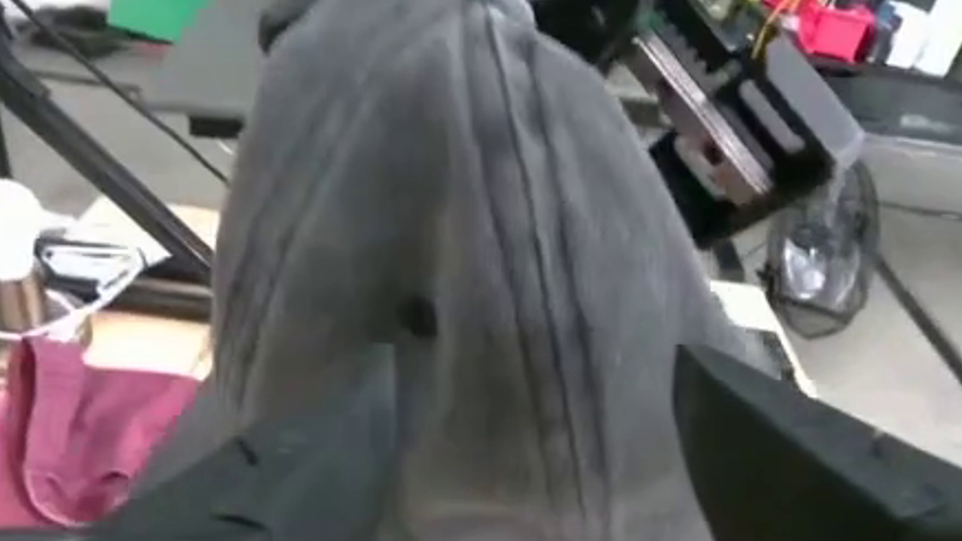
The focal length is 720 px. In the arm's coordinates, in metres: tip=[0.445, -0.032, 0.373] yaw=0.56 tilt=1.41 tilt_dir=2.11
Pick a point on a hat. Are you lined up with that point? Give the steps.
Hat: pixel (444, 248)
Going straight down, the gripper lands at: (534, 418)
Error right in the picture ~ -0.018 m
Error up in the picture ~ 0.013 m
Picture right, in the arm's axes = (cos(yaw), sin(yaw)) = (cos(0.56), sin(0.56)) = (0.847, 0.531)
Picture up, in the arm's axes = (-sin(yaw), cos(yaw)) = (-0.531, 0.847)
Move = error right * picture right + error up * picture up = -0.018 * (0.847, 0.531) + 0.013 * (-0.531, 0.847) = (-0.022, 0.001) m
Goal = tip + move = (0.445, -0.032) + (-0.022, 0.001) = (0.423, -0.031) m
Distance to move = sqrt((-0.022)**2 + 0.001**2) = 0.022 m
Lined up (within 0.02 m)? 0.022 >= 0.02, so no
